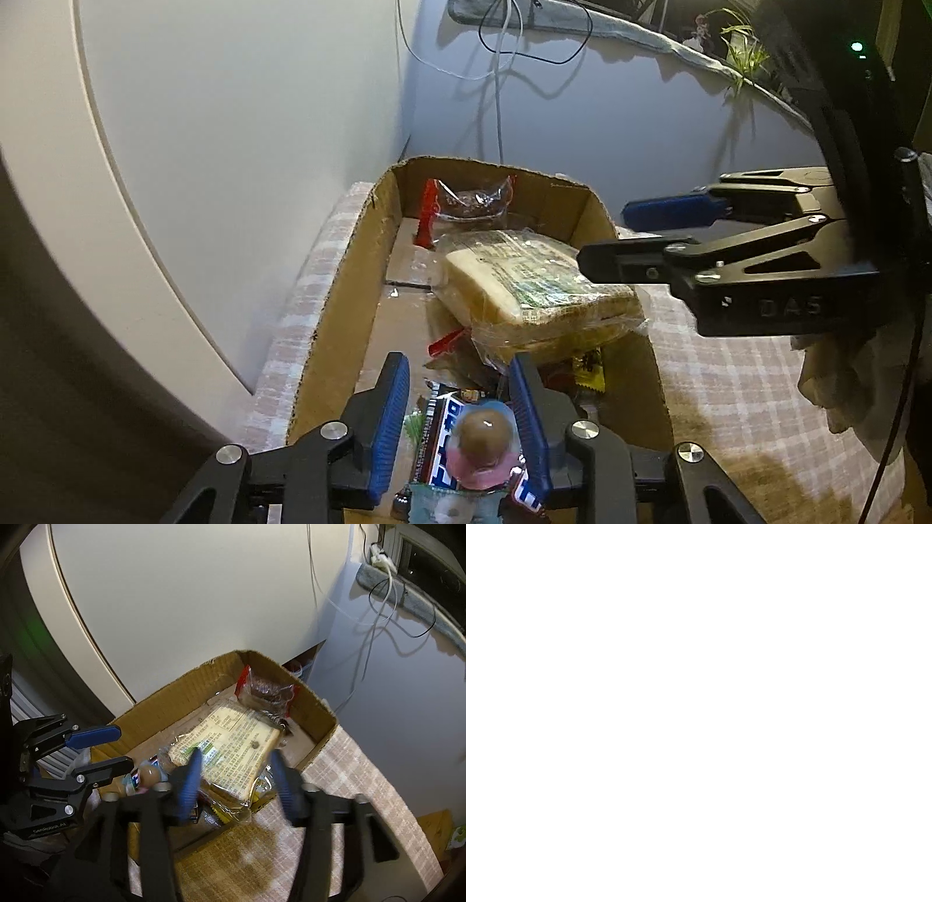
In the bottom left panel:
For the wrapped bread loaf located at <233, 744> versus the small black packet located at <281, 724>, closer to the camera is the wrapped bread loaf.
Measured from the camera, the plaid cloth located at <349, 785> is 184 mm away.
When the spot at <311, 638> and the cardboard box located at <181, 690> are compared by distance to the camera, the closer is the cardboard box located at <181, 690>.
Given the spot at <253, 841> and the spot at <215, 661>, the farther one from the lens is the spot at <215, 661>.
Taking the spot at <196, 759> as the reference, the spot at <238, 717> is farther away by 83 mm.
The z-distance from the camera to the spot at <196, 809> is 169 mm.
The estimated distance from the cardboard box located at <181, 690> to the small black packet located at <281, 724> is 135 mm.
